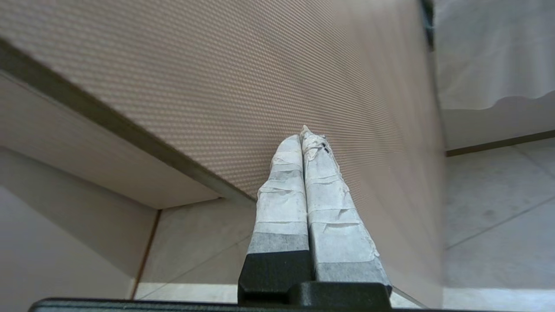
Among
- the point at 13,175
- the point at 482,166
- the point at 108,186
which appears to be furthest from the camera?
the point at 108,186

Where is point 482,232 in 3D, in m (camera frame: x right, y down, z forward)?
(0.510, 0.188, 0.693)

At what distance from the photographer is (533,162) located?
0.71 metres

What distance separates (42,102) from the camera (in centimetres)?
73.4

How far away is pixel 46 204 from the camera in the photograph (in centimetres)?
106.2

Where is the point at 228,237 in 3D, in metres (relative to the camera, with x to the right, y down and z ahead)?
(-0.206, 0.327, 1.140)

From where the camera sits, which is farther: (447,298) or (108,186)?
(108,186)

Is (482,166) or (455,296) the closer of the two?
(455,296)

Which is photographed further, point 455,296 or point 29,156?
point 29,156

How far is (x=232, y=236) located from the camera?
1.13 metres

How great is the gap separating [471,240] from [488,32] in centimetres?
49.2

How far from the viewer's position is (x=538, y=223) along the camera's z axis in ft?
2.12

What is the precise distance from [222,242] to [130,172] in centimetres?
45.3

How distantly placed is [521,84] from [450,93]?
127 millimetres

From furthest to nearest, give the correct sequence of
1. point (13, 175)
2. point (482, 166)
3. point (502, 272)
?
point (13, 175)
point (482, 166)
point (502, 272)

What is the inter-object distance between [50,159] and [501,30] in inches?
54.99

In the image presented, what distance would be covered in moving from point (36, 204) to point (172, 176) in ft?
1.70

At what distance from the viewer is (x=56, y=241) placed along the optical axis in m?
1.06

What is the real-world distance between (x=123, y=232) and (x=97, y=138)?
601 millimetres

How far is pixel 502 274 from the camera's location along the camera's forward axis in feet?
2.08

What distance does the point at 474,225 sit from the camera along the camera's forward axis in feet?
2.33

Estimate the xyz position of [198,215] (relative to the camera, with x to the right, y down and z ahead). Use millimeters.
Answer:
(-376, 271, 1305)

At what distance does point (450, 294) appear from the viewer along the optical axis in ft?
2.18
